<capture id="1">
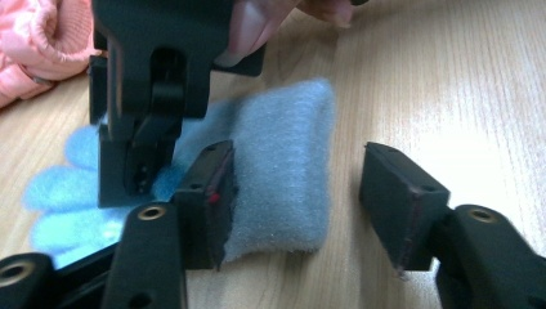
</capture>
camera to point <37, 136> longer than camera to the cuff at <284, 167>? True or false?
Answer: True.
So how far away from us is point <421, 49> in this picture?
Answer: 5.3 in.
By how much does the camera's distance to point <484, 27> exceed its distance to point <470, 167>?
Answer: 1.2 in.
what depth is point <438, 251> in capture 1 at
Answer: 2.6 in.
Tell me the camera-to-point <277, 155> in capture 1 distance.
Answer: 3.8 in.
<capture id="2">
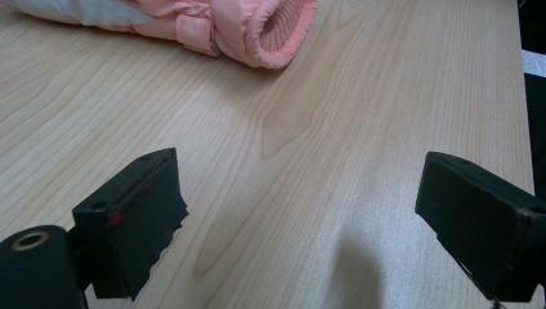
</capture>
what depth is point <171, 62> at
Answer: 6.8 in.
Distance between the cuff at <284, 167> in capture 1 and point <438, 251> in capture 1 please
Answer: 1.9 in.
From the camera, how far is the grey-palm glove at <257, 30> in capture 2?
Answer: 5.4 in.
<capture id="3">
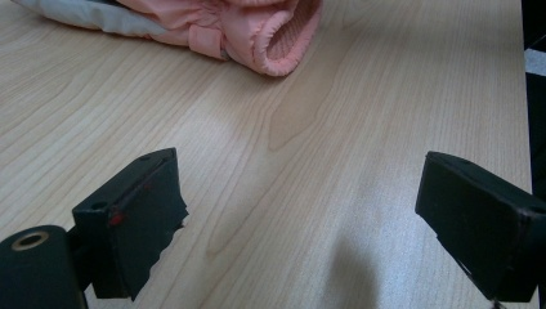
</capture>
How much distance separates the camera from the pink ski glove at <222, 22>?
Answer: 6.4 in.
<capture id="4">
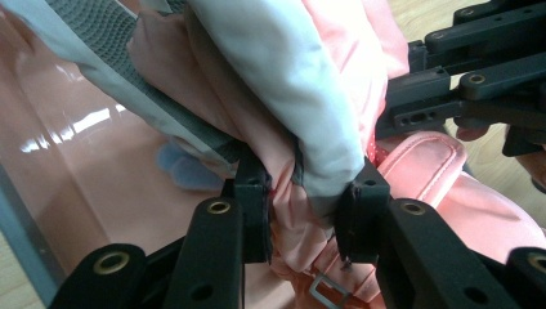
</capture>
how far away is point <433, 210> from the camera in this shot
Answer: 2.7 in.
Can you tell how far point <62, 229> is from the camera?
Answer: 5.8 in.
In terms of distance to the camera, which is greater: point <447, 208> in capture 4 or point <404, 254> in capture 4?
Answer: Point <447, 208> in capture 4.
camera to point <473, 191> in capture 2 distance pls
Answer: 2.8 in.
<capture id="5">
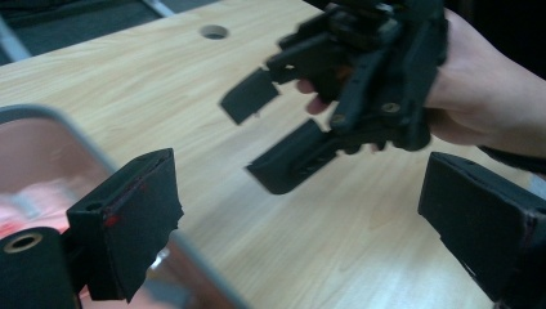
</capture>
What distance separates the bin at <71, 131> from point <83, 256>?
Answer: 7.8 in.
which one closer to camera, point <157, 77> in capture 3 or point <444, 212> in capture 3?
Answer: Point <444, 212> in capture 3.
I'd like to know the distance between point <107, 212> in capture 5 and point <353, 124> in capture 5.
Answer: 3.8 in.
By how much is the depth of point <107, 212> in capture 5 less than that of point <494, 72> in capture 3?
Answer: 5.2 in.
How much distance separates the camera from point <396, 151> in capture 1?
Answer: 3.5 in.
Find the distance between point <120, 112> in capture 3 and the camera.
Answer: 6.1 in.
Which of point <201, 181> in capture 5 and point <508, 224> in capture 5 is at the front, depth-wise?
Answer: Point <508, 224> in capture 5.
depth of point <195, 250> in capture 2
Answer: 4.4 in.
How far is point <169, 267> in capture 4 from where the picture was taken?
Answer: 2.6 in.
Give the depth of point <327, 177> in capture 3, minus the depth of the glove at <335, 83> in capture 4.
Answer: 2.9 in.
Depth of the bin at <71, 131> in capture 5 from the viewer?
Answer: 8.5 in.
